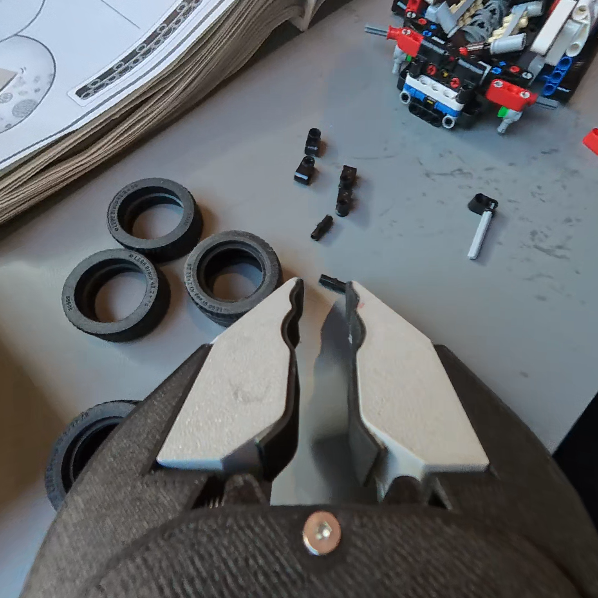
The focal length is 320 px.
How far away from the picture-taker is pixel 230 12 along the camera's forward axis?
0.19 m

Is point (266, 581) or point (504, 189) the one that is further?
point (504, 189)

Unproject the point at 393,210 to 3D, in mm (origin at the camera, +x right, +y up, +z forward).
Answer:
(56, 51, 182)

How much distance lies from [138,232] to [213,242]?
0.177 feet

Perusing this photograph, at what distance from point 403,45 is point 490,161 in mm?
89

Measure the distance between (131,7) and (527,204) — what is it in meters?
0.26

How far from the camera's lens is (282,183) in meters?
0.19

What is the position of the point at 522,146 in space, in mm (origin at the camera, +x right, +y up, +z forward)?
(147, 99, 198)

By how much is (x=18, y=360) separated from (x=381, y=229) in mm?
189

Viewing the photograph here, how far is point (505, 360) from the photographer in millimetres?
151

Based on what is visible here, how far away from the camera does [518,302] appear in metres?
0.16

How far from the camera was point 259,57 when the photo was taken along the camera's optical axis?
224 mm

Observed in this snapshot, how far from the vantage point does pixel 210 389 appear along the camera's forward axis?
8.1 centimetres

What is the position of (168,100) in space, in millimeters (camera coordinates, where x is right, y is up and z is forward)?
(-72, 112, 192)

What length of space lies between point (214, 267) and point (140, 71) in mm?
115

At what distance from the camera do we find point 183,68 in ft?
0.61

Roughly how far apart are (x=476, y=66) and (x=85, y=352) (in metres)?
0.25

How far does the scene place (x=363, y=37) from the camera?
0.760 feet

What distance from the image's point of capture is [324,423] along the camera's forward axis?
5.62 inches

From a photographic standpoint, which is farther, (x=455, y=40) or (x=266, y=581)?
(x=455, y=40)
